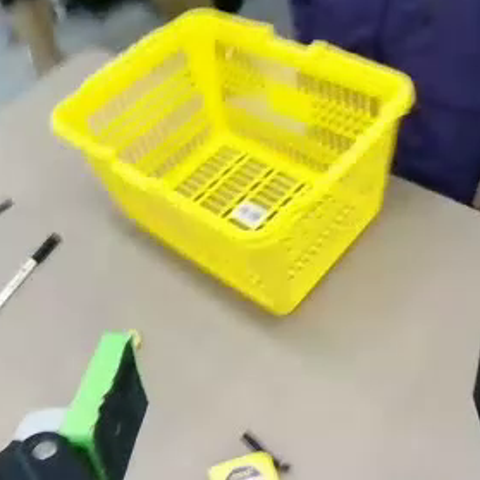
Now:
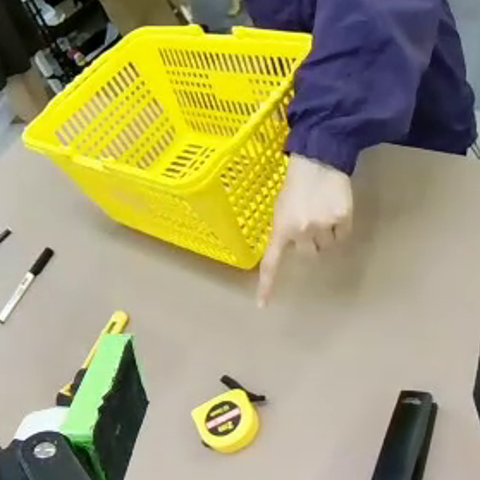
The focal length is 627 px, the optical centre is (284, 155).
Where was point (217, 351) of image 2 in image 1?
[240, 402]
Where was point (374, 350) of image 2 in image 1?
[409, 431]
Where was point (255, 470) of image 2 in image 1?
out of view
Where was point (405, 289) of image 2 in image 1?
[449, 371]
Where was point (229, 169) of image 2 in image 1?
[296, 224]
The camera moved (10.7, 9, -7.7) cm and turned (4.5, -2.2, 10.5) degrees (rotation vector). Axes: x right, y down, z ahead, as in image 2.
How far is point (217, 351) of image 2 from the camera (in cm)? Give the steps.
Match in image 1: (240, 402)
Lens distortion: too large to triangulate
Estimated depth ≈ 71.0 cm
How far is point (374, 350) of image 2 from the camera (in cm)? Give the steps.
Match in image 1: (409, 431)
Lens distortion: too large to triangulate
Estimated depth ≈ 63.1 cm
